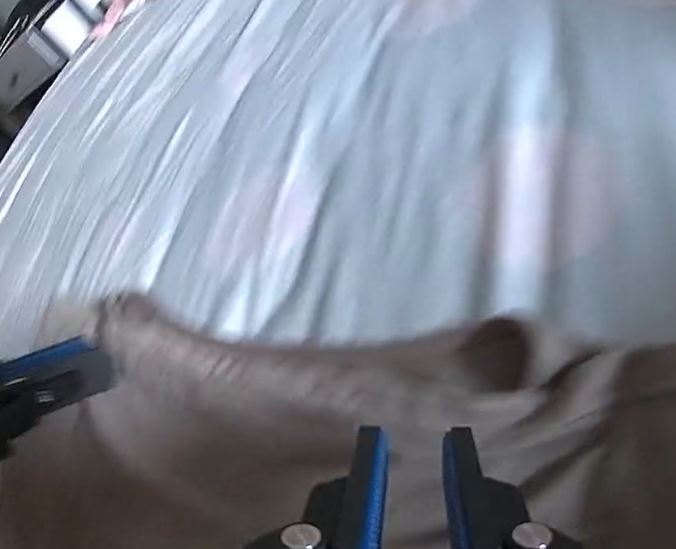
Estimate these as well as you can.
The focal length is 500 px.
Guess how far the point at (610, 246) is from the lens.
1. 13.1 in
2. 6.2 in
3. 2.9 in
2
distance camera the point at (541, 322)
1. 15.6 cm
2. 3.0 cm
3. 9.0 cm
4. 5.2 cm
1
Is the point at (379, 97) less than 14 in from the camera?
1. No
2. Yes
2
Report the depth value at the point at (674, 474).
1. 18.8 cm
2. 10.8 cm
2
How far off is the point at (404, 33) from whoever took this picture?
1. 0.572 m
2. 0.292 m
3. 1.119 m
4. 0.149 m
2
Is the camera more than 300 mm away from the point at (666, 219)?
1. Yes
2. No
2
